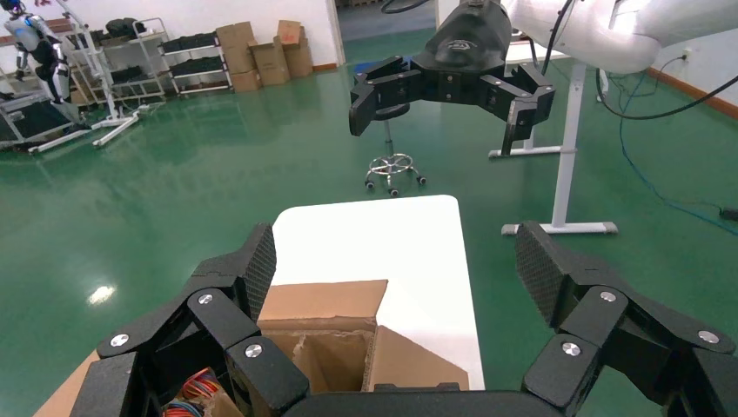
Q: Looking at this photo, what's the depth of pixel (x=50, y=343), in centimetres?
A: About 194.4 cm
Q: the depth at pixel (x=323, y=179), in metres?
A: About 3.151 m
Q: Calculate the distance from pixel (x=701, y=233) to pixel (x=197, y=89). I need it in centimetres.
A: About 634.0 cm
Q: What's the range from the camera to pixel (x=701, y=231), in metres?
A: About 1.898 m
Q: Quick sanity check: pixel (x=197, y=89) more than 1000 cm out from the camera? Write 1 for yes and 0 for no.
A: 0
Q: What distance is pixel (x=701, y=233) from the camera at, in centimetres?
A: About 188.2 cm
